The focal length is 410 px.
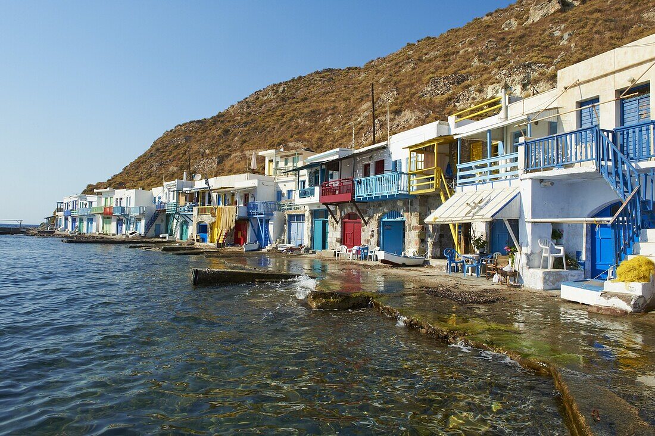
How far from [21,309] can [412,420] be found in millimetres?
12586

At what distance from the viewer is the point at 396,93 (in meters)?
58.2

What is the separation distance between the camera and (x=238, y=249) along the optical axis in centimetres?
3847

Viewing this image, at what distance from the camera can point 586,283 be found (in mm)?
10703

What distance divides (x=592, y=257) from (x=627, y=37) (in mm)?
35911

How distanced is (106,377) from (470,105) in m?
46.1

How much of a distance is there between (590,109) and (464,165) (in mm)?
4568

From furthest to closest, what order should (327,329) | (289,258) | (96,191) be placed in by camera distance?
1. (96,191)
2. (289,258)
3. (327,329)

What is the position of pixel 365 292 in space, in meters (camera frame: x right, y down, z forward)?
(1.08, 2.13, 11.73)

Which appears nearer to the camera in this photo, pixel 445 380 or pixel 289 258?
pixel 445 380

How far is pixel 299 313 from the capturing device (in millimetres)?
10656

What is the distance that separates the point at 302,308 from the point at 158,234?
5531cm

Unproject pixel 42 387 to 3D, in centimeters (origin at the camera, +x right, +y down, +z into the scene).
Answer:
(-428, 254, 617)

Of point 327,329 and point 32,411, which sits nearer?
point 32,411

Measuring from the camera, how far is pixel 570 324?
8.08 m

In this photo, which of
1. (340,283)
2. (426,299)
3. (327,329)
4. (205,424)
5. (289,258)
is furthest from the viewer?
(289,258)

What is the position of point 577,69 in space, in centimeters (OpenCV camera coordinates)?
(843, -502, 1388)

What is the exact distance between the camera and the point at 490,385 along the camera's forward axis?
5.67 meters

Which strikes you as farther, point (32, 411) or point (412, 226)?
point (412, 226)

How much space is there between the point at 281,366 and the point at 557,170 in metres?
9.90

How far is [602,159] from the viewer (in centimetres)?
1081

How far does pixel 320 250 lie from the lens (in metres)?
32.6

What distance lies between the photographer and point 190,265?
24.9m
